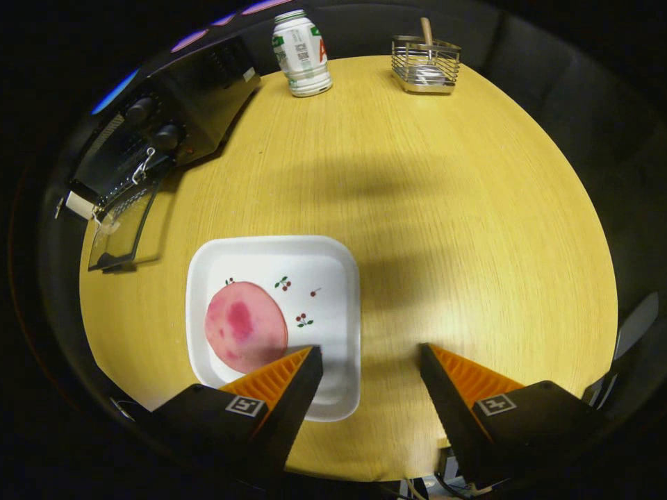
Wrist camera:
Estimate the distance between the camera and pixel (368,107). Answer in centimetres.

about 22.2cm

Estimate the distance between the camera and pixel (415,356). Answer in centimetres.

about 14.0cm

Estimate the distance between the camera and pixel (385,242). Answer in centimetres.

about 17.0cm

Estimate the distance between the camera and pixel (313,413). Answer in centimetres.

about 13.6cm

Estimate the distance between the camera and pixel (508,373). Answer in centimetres.

about 11.4cm

Estimate the distance between the camera and pixel (247,293). Answer in centimetres.

about 17.9cm

distance from camera to pixel (294,226)? Answer in centimetres.

about 19.1cm

How far is pixel (368,107) to pixel (415,356)? Answer in centimetres.

about 30.0cm

